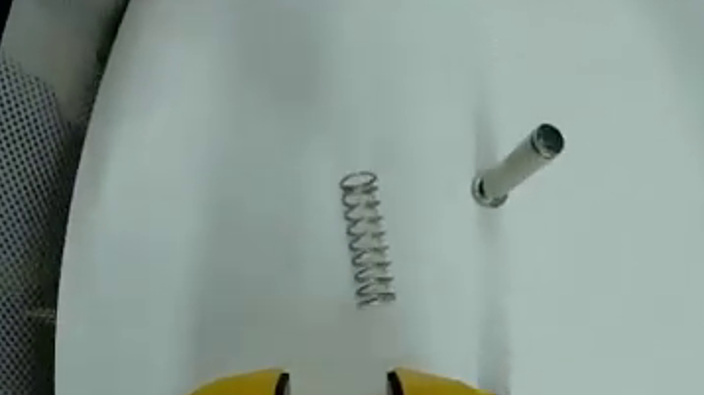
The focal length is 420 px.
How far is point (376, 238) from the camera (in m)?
0.169
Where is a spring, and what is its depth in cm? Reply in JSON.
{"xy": [360, 205], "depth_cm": 17.3}
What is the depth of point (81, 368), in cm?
15.3
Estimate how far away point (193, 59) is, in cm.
19.7
